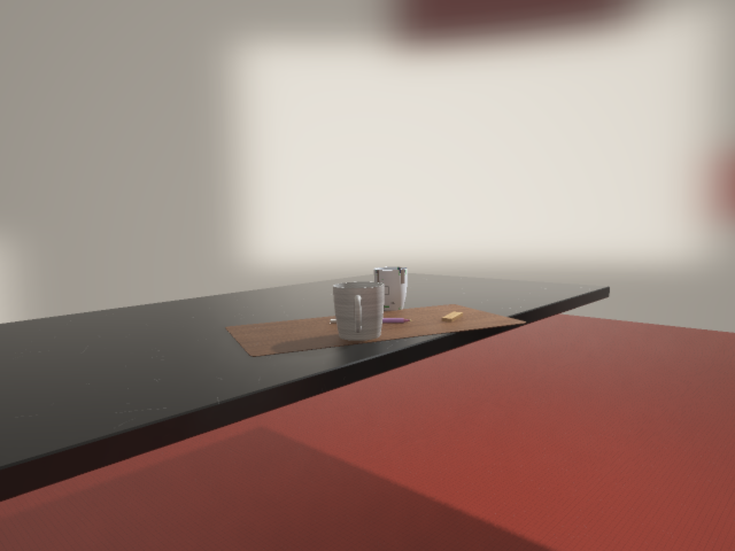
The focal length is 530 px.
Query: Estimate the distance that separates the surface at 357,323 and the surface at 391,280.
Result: Approximately 299 millimeters.
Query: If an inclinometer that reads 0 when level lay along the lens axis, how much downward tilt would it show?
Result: Approximately 6°.
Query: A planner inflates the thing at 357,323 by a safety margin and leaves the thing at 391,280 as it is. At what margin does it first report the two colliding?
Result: Approximately 189 millimeters.
